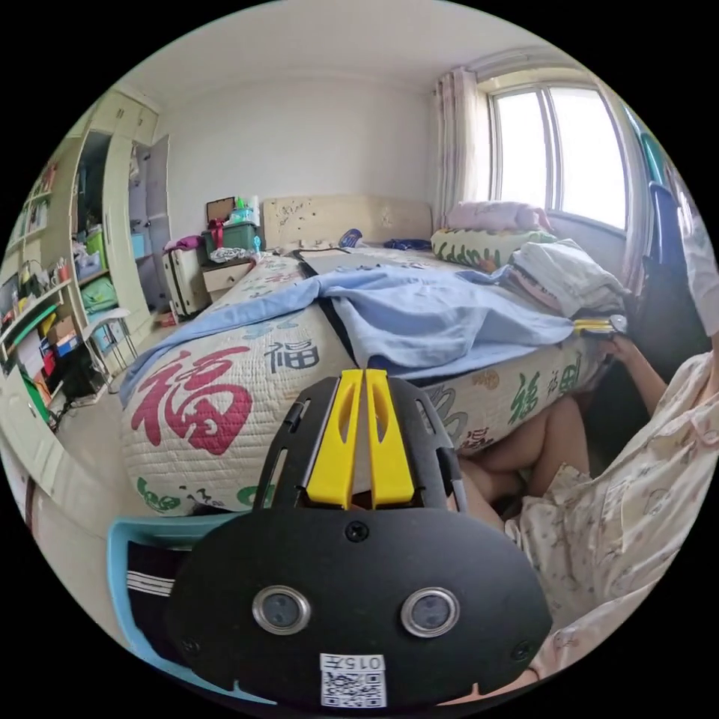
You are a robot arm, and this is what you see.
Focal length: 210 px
farther target (the spot at pixel (x=444, y=299), the spot at pixel (x=262, y=238)) - The spot at pixel (x=262, y=238).
farther target (the spot at pixel (x=263, y=325), the spot at pixel (x=264, y=359)) - The spot at pixel (x=263, y=325).
farther target (the spot at pixel (x=542, y=441), the spot at pixel (x=494, y=398)) - The spot at pixel (x=542, y=441).
